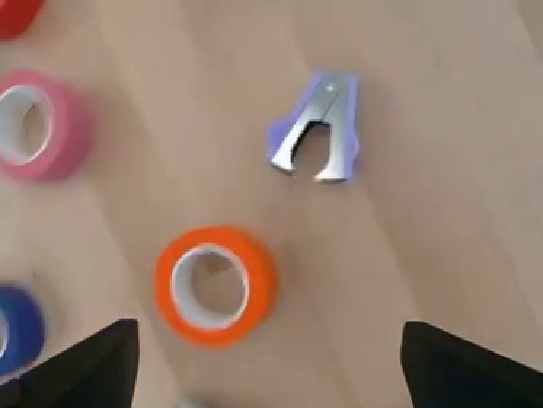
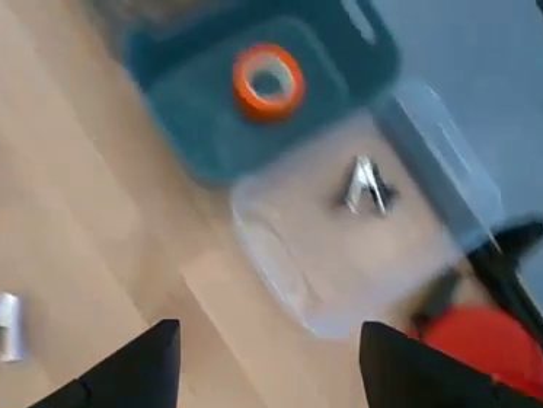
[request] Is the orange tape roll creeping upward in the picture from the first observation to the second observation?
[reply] yes
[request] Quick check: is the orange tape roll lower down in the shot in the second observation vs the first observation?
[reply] no
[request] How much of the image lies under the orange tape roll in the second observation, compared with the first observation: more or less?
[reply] more
